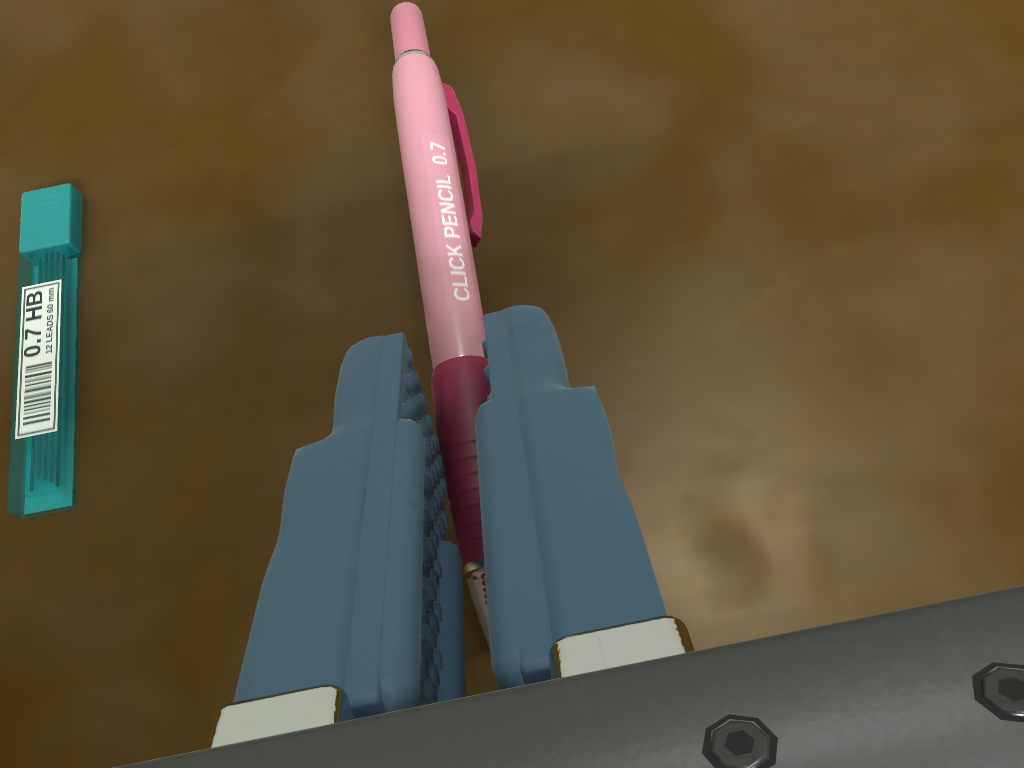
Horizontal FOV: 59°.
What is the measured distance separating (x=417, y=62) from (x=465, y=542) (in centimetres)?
10.0

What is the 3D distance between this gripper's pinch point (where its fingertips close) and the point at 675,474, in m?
0.06

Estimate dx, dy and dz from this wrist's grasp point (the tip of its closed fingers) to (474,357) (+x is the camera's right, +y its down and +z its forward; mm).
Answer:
(2, -6, 3)

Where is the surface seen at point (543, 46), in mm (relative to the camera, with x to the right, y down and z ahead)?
(8, -87, 234)

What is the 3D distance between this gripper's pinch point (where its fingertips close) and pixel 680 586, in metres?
0.06

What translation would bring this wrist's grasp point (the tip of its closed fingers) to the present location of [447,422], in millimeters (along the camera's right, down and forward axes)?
(-3, 5, -1)

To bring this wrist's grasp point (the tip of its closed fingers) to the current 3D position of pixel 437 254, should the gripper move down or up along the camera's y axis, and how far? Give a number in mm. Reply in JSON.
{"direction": "up", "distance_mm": 25}

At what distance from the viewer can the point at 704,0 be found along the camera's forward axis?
0.23 meters

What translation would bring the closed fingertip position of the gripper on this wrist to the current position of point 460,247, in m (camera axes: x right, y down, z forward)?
(-0.001, -0.027, 0.013)

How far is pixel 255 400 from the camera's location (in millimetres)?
206

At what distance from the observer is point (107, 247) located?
0.23 metres

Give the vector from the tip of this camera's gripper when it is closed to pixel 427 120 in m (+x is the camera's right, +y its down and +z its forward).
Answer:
(-0.008, -0.053, 0.024)

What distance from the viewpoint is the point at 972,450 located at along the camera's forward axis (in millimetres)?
184

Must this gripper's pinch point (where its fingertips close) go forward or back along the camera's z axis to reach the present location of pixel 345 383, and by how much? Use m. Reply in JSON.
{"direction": "back", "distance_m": 0.019}

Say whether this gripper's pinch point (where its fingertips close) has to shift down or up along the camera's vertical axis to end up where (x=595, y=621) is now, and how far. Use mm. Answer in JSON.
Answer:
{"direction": "down", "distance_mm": 20}

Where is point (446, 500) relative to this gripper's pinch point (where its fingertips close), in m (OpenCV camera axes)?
(-0.006, 0.023, 0.039)

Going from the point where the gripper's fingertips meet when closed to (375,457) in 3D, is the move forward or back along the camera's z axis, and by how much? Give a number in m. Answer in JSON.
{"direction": "back", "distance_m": 0.038}

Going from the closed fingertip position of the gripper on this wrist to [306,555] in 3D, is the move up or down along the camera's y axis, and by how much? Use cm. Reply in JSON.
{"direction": "down", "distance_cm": 1.7}
